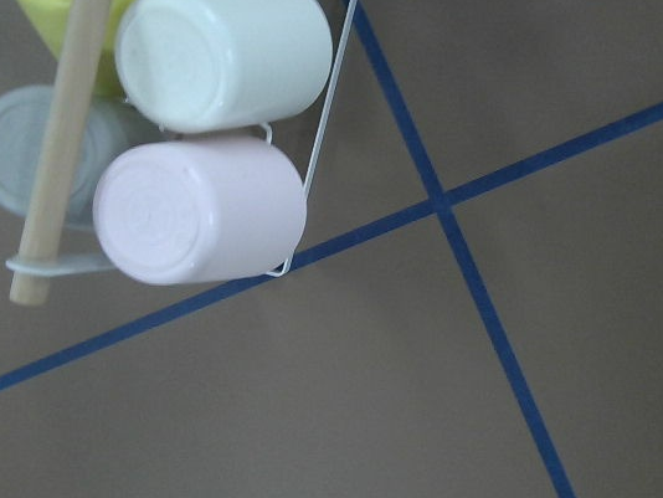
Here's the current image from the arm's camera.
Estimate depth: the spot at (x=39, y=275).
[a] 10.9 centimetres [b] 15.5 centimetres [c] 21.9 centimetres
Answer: [c] 21.9 centimetres
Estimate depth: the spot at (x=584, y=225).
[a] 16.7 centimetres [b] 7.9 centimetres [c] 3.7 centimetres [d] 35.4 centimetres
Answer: [d] 35.4 centimetres
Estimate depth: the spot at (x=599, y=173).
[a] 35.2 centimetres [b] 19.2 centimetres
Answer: [a] 35.2 centimetres
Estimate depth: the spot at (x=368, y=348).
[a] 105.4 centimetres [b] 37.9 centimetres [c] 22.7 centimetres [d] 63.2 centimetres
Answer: [b] 37.9 centimetres
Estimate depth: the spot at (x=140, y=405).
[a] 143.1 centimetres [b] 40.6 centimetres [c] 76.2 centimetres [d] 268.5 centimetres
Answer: [b] 40.6 centimetres
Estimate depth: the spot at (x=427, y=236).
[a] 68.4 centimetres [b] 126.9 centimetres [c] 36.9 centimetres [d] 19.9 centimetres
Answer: [c] 36.9 centimetres
